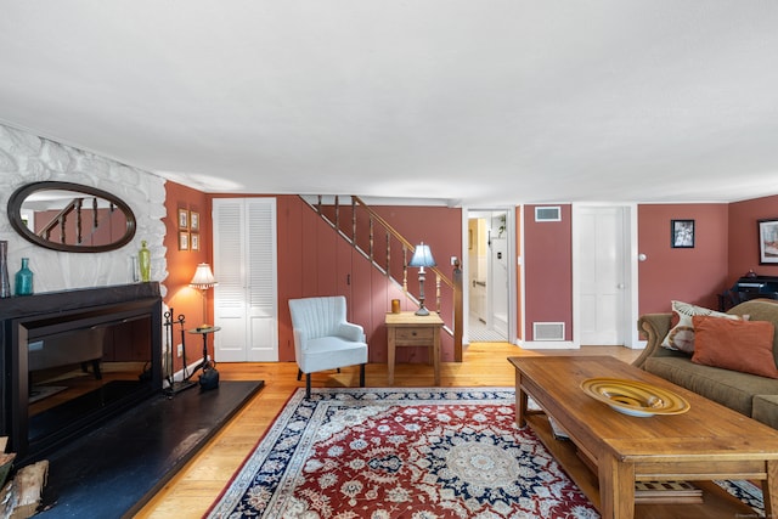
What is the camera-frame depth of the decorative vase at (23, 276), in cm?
197.6
